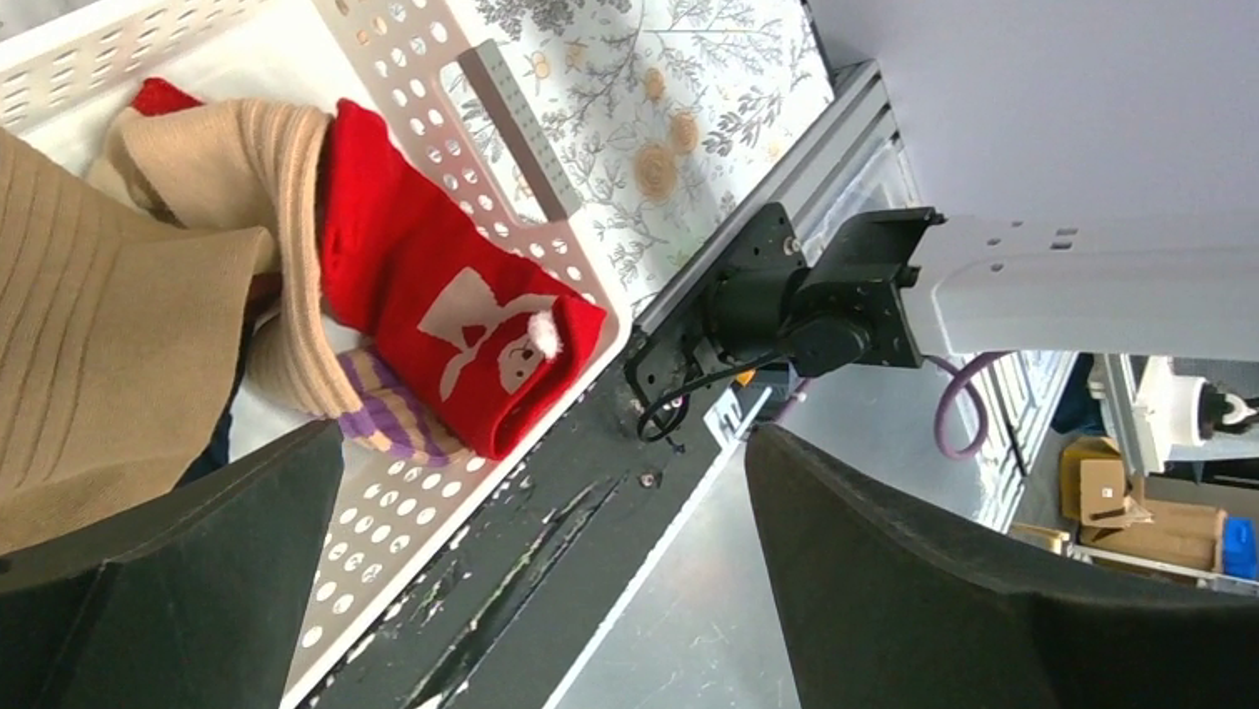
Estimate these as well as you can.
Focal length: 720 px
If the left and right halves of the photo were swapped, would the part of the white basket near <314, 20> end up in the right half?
Yes.
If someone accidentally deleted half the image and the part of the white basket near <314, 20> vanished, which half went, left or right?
Left.
